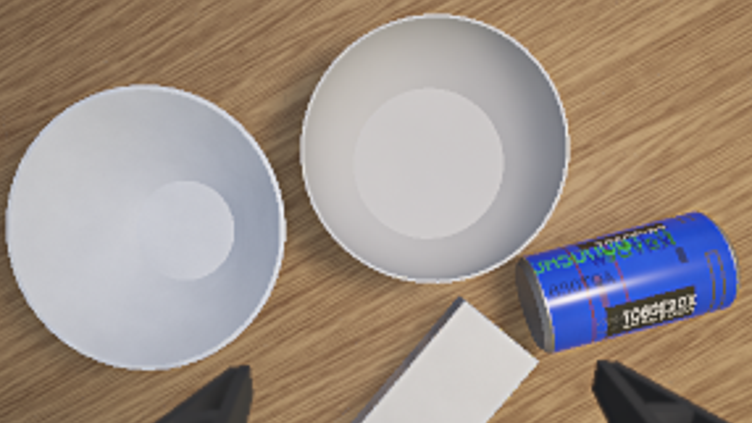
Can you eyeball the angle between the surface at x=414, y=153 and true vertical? 90 deg
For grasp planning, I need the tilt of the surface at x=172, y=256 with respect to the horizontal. 0 deg
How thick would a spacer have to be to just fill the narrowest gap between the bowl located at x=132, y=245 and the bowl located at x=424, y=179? 1.6 cm
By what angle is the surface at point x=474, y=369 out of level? 0 deg
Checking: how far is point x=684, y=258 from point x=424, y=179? 17.2 cm
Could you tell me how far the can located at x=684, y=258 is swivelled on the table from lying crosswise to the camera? 15 deg
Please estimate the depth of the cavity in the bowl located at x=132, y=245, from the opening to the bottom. 6.8 cm
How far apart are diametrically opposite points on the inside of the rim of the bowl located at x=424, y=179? 15.6 cm
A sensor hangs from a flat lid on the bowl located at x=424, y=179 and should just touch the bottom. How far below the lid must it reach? 6.4 cm
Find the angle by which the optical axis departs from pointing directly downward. 4 deg
